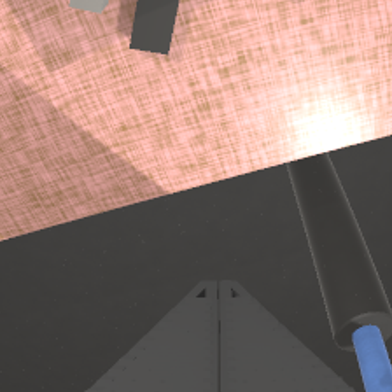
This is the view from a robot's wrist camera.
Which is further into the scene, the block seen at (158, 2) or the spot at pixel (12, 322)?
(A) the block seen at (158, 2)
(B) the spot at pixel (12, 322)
B
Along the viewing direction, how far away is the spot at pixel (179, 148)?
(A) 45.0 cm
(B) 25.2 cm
A
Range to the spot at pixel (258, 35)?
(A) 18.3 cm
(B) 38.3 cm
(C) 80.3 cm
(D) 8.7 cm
B
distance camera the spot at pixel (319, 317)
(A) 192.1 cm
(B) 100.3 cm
A
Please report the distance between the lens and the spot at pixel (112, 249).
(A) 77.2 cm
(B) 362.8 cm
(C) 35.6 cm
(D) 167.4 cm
D
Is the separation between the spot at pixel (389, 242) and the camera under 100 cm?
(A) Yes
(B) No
B
